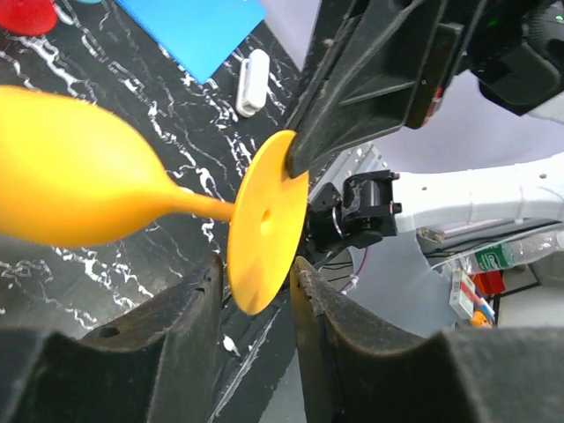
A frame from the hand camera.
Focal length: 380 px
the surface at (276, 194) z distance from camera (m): 0.158
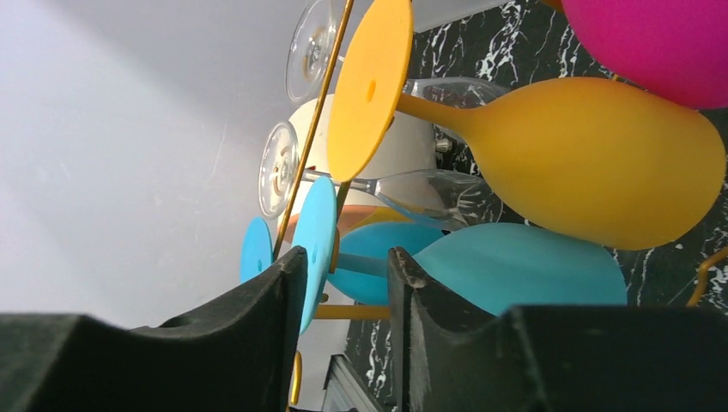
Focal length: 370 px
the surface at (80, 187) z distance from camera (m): 0.595
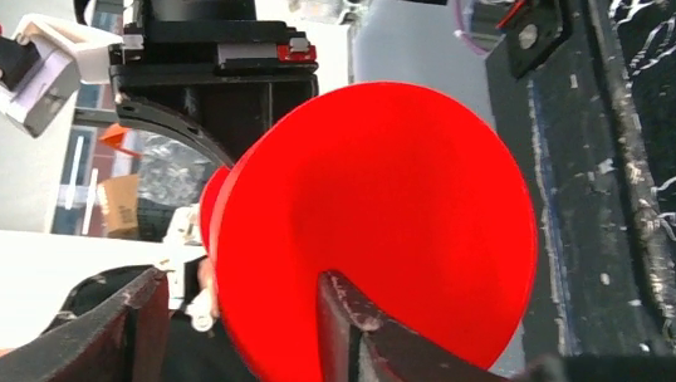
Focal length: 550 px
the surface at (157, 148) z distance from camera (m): 2.340
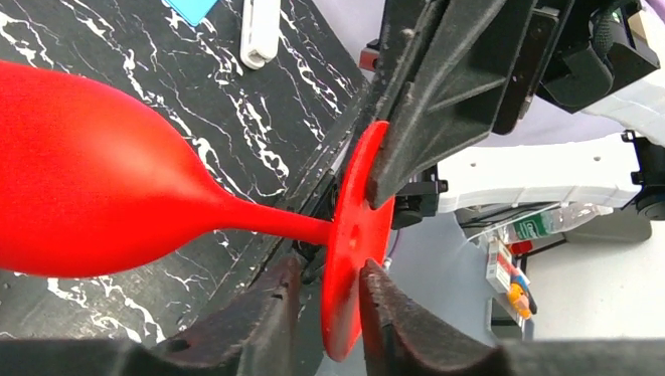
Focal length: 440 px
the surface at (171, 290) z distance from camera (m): 0.372
